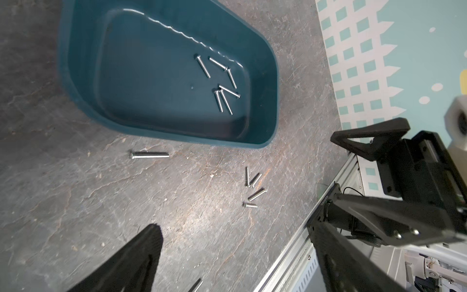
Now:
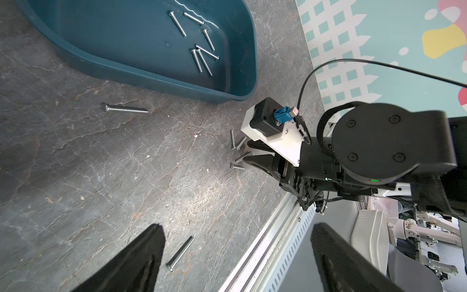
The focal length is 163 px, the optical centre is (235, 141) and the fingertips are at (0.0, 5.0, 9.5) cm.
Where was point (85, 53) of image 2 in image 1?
[119, 127]
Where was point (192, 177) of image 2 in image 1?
[205, 218]
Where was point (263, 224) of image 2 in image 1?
[271, 263]
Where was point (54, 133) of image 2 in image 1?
[84, 183]
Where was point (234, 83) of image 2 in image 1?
[254, 128]
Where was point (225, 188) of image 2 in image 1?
[236, 228]
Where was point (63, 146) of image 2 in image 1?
[91, 195]
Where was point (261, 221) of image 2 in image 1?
[270, 260]
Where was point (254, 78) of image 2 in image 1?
[275, 124]
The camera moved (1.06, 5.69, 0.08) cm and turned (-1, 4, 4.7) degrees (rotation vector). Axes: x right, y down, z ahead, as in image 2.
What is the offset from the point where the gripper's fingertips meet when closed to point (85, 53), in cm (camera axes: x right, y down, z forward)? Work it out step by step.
Same point in image 1: (119, 127)
Lens distortion: small
Without the rotation = (119, 127) rotated by (1, -4, -4.7) degrees = (100, 134)
Disparity in y = 134 - 53 = 81 px
Pixels from centre = 134 - 141 = -7 px
Depth = (focal length × move down - pixels from centre × move ahead) / disparity = (163 × 5.69 - (-7) × 0.08) / 81 = (927.47 - (-0.56)) / 81 = 928.03 / 81 = 11.5 cm
Right of the camera ≈ -10.6 cm
Down from the camera ≈ -5.8 cm
From the fingertips = (right, down, depth) - fingertips = (-10.6, -5.8, 11.5) - (0.0, 5.0, 9.5) = (-10.6, -10.8, 2.0) cm
Would closing now pinch that exact spot? no
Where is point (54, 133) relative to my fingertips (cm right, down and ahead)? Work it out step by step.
Same point in image 1: (84, 183)
Lens distortion: small
Without the rotation = (84, 183) rotated by (1, -4, -4.7) degrees = (66, 196)
Disparity in y = 196 - 133 = 63 px
Pixels from centre = 196 - 141 = 55 px
Depth = (focal length × move down - pixels from centre × move ahead) / disparity = (163 × 5.69 - 55 × 0.08) / 63 = (927.47 - 4.4) / 63 = 923.07 / 63 = 14.7 cm
Right of the camera = (x - centre x) × depth / focal length = (54 - 235) × 14.7 / 163 = -16.3 cm
Down from the camera = (y - centre y) × depth / focal length = (133 - 141) × 14.7 / 163 = -0.7 cm
From the fingertips = (right, down, depth) - fingertips = (-16.3, -0.7, 14.7) - (0.0, 5.0, 9.5) = (-16.3, -5.7, 5.2) cm
Would closing now pinch that exact spot? no
